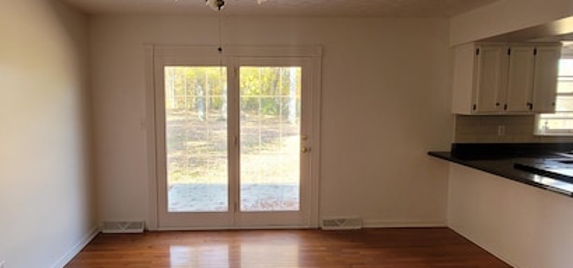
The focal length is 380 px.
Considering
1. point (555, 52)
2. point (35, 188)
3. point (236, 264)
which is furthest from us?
point (555, 52)

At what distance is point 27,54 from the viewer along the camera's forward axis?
8.73 feet

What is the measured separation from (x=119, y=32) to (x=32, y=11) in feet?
3.80

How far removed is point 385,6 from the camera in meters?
3.73

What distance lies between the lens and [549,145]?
448cm

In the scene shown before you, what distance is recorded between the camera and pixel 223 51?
4034mm

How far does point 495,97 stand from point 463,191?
1.04 meters

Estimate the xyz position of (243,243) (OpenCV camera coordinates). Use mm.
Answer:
(-454, 1110, 3825)

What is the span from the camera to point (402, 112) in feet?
14.4

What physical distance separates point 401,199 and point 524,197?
132cm

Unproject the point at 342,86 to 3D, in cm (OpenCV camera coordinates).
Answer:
(60, -52, 428)

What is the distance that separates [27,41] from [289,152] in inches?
105

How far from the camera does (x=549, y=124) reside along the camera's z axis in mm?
4586

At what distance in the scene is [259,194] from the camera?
169 inches

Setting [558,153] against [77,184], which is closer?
[77,184]

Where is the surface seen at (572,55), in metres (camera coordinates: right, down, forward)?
(3.10, -0.86, 4.51)

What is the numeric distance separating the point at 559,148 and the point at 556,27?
181 centimetres

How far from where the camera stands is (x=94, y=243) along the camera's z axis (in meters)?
3.72

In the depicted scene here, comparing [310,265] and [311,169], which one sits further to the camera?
[311,169]

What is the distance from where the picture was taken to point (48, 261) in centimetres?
296

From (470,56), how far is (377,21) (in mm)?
1000

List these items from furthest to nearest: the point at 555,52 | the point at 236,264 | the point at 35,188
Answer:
the point at 555,52
the point at 236,264
the point at 35,188

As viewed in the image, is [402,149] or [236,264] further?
[402,149]
